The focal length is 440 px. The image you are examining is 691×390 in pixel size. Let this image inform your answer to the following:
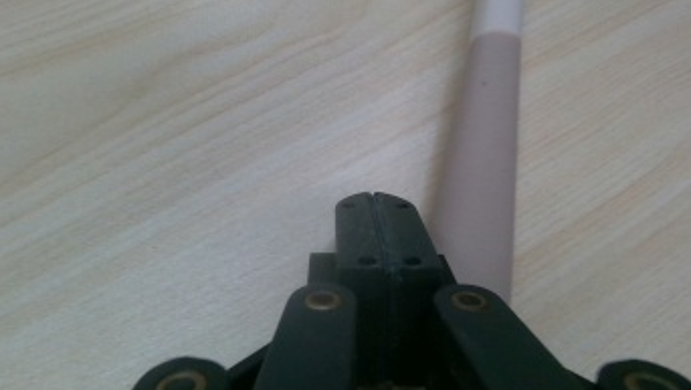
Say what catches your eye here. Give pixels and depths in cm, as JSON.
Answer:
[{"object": "spoon", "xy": [485, 142], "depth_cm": 10.6}]

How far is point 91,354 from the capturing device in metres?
0.11

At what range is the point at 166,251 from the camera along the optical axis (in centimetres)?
11.8

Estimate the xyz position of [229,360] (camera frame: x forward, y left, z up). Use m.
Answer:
(0.110, 0.030, -0.042)

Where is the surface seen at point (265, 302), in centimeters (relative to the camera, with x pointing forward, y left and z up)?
(11.6, 2.1, -2.9)

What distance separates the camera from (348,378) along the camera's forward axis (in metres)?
0.06

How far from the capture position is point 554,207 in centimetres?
13.2

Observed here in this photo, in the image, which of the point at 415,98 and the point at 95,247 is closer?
the point at 95,247

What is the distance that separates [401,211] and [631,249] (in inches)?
3.21

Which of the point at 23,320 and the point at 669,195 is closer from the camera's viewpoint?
the point at 23,320

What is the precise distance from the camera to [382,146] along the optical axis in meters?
0.13

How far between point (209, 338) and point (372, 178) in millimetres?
63

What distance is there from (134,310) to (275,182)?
2.00 inches

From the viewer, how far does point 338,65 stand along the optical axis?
14.1 cm

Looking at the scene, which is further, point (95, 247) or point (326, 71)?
point (326, 71)

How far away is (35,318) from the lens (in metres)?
0.11

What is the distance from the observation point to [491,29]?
0.14 meters

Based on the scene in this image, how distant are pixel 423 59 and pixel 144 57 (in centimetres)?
8.9
